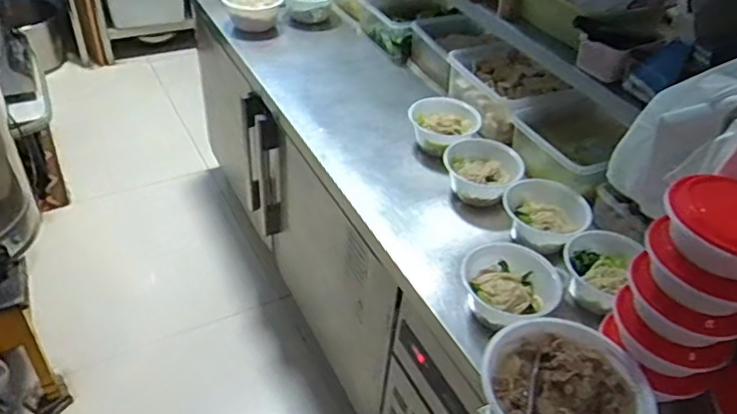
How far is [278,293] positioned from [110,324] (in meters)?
0.57

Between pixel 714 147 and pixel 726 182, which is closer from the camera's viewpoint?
pixel 726 182

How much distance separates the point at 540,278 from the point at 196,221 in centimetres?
172.9

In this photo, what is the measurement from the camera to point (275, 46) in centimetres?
212.4

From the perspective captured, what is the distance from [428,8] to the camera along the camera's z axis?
2241mm

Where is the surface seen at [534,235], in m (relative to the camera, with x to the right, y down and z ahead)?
(0.336, 0.057, 1.195)

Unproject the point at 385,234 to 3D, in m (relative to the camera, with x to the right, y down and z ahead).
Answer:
(0.035, 0.056, 1.231)

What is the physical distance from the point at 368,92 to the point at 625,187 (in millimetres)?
885

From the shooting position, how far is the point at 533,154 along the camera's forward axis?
1449mm

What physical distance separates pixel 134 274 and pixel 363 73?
110.1 centimetres

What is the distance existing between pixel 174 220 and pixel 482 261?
1.72 metres

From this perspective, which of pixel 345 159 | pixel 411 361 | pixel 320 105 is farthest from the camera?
pixel 320 105

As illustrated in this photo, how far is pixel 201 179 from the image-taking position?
9.345ft

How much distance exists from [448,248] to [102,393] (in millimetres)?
1322

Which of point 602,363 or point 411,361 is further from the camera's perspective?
point 411,361

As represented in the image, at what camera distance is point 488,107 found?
5.147 ft

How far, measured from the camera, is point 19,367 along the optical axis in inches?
70.14

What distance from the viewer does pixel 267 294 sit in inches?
86.18

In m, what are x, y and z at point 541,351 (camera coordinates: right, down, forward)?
(0.282, 0.235, 0.962)

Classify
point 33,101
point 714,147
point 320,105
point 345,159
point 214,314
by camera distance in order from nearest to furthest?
point 714,147
point 345,159
point 320,105
point 214,314
point 33,101

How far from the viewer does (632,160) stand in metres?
1.08

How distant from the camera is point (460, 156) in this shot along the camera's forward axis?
141.9 cm

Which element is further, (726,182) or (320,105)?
(320,105)
